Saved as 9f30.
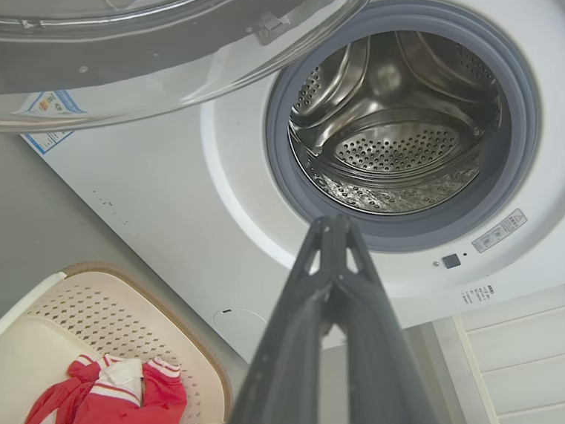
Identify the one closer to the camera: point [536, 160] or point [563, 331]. Point [536, 160].
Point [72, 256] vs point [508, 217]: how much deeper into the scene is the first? 4.6 in.
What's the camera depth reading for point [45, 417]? 17.9 in.
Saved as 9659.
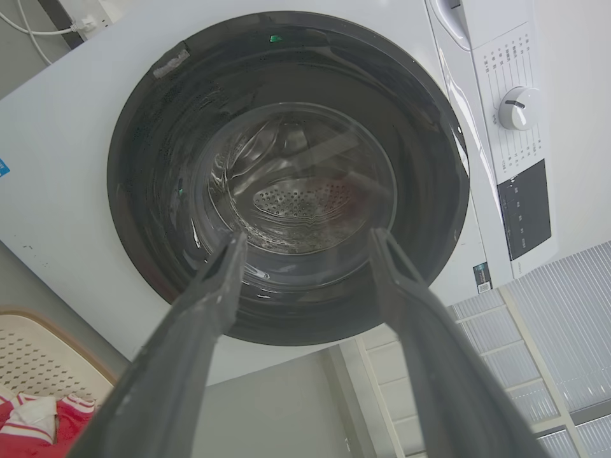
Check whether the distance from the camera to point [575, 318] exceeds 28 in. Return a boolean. True
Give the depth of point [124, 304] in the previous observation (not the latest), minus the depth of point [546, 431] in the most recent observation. -42.7 in.
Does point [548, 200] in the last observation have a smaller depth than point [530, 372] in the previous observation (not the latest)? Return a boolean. True
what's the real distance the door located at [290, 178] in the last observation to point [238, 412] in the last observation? 30.8 in.
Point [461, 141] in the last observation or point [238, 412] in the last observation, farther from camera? Point [238, 412] in the last observation.
